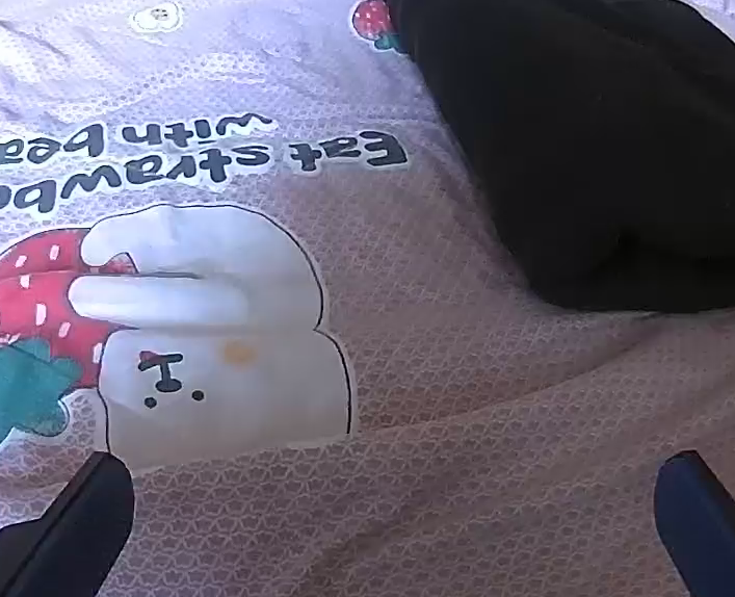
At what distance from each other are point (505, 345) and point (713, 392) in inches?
3.03

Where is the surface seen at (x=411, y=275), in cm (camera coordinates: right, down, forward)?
(1.6, -0.9, 24.0)

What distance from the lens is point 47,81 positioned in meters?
0.304

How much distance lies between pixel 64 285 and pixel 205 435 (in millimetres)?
82

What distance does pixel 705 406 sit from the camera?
0.193 metres

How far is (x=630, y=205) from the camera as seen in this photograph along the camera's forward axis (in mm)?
205

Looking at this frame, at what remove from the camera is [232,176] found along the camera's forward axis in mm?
271

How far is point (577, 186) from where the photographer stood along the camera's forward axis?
0.694 feet

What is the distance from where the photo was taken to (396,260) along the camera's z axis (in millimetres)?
247

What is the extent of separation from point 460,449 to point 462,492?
0.040 ft

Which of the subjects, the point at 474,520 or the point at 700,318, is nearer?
the point at 474,520

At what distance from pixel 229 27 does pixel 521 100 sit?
0.678 feet

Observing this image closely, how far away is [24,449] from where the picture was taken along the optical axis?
0.165 metres

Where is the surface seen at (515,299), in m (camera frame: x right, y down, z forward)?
(0.054, 0.000, 0.230)

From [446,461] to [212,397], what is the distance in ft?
0.233

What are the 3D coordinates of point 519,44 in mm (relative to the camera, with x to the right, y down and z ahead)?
(68, -115, 268)

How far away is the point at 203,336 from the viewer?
201 millimetres

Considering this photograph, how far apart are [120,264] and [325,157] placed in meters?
0.107

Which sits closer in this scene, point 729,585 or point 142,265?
point 729,585

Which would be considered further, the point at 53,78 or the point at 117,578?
the point at 53,78

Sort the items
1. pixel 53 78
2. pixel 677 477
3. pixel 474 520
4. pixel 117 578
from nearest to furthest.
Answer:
pixel 677 477, pixel 117 578, pixel 474 520, pixel 53 78

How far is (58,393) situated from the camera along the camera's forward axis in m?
0.179

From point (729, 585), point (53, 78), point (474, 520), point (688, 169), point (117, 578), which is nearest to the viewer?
point (729, 585)
